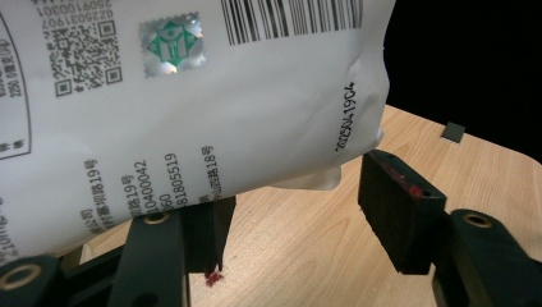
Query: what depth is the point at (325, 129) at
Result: Relative to the camera, the point at (325, 129) sits at a depth of 0.060 m.
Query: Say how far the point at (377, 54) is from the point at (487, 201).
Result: The real-world distance between the point at (377, 54) and the point at (487, 201) is approximately 0.262 m.
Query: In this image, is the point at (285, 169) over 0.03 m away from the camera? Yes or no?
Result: Yes
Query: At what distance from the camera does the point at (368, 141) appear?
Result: Along the camera's viewing axis, the point at (368, 141) is 0.067 m out.
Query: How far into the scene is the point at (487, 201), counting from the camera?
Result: Seen from the camera, the point at (487, 201) lies at a depth of 0.248 m.
